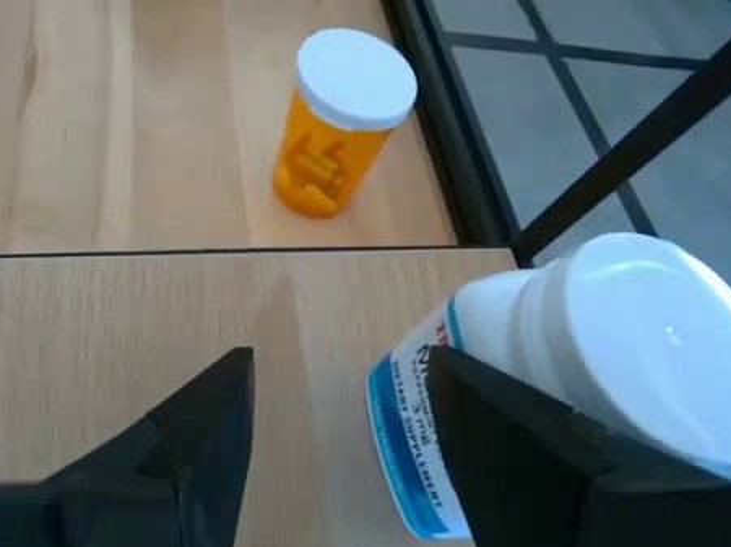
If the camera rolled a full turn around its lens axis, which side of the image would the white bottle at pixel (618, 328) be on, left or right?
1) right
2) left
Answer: 1
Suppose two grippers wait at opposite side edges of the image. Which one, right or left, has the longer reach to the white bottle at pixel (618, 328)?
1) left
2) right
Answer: 1
